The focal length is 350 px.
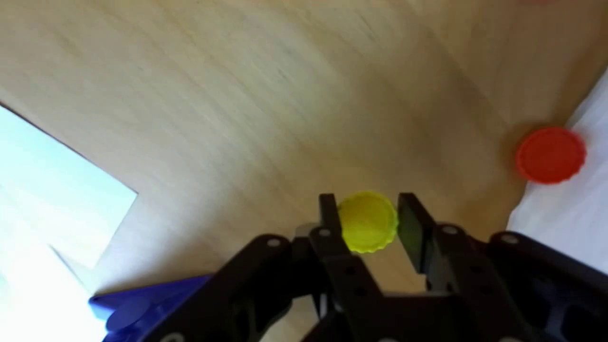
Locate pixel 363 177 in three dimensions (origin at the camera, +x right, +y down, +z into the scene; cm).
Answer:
(3.3, 0.3, 20.6)

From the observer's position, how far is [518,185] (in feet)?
0.656

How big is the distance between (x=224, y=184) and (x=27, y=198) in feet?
0.434

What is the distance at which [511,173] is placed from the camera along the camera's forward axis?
19.8cm

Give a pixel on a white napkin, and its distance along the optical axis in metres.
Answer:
(560, 213), 0.203 metres

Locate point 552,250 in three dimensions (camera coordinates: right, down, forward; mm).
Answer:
(80, 25, 114)

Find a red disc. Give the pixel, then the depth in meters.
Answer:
[551, 155], 0.185 meters

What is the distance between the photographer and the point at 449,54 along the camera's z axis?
0.584 ft

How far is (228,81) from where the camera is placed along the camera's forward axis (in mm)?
191

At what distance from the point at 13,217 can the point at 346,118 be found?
230mm

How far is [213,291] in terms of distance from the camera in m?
0.095

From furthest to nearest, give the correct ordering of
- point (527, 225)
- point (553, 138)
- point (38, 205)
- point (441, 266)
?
1. point (38, 205)
2. point (527, 225)
3. point (553, 138)
4. point (441, 266)

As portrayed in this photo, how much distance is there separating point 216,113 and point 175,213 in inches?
2.85

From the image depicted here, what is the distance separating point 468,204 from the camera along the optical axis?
0.677ft

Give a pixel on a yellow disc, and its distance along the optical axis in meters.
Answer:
(368, 223), 0.161 meters

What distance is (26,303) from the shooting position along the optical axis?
0.260 metres

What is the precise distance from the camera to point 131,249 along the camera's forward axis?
0.236 metres

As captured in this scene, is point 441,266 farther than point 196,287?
No

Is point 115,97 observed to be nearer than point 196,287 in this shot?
Yes

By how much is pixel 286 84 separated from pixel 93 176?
0.135 m
